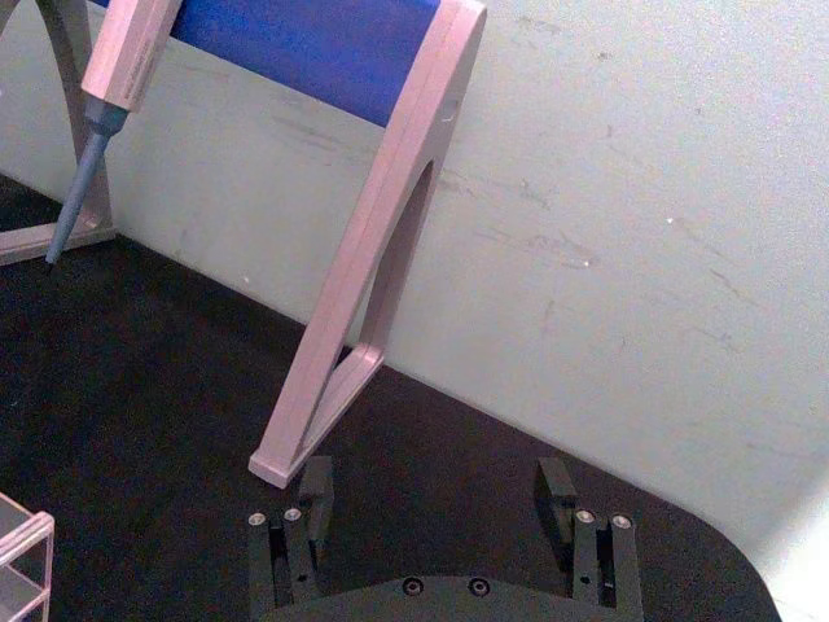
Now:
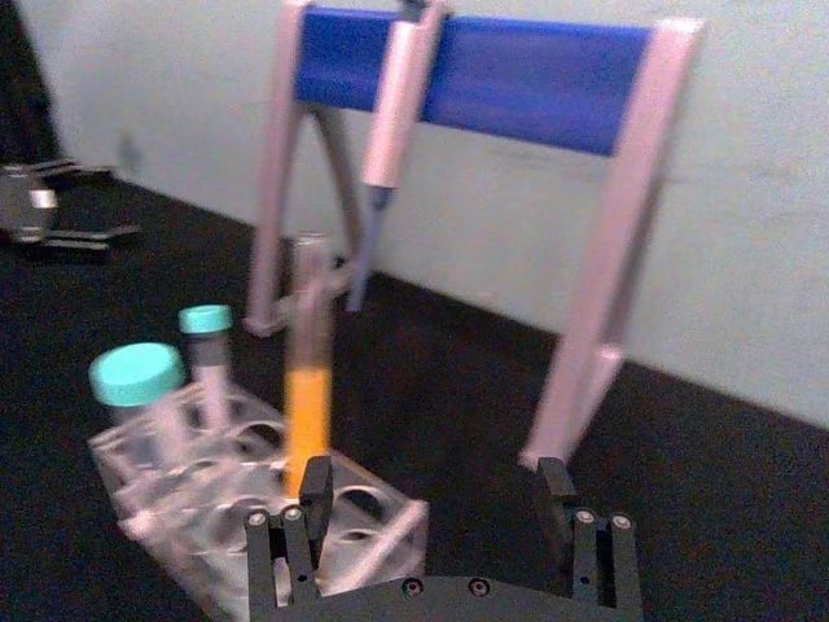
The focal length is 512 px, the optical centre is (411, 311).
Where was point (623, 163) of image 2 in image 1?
[397, 134]
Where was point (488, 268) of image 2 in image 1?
[254, 249]
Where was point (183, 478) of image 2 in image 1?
out of view
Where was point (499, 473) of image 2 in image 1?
[215, 481]
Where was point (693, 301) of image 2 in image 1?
[453, 311]
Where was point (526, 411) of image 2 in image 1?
[266, 410]
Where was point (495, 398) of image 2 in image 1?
[232, 393]
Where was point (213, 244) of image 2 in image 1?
out of view
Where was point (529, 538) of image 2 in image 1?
[235, 561]
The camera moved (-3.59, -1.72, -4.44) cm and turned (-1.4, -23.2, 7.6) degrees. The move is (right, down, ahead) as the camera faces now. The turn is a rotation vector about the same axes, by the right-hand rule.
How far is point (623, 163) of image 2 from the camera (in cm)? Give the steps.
Same point in image 1: (397, 134)
Lens distortion: small
With the camera's turn undone = (397, 134) rotated by (1.4, 23.2, -7.6) degrees = (587, 97)
Disparity in y = 97 - 163 = -66 px
Pixels from centre = 97 - 311 = -214 px
Depth = (focal length · move down - pixels from centre · move ahead) / disparity = (512 · (-1.72) - (-214) · (-4.44)) / (-66) = (-880.64 - 950.16) / (-66) = -1830.8 / (-66) = 27.7 cm
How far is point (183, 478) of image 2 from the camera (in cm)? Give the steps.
Same point in image 1: out of view, so can't triangulate
Depth by eye ≈ 25.7 cm
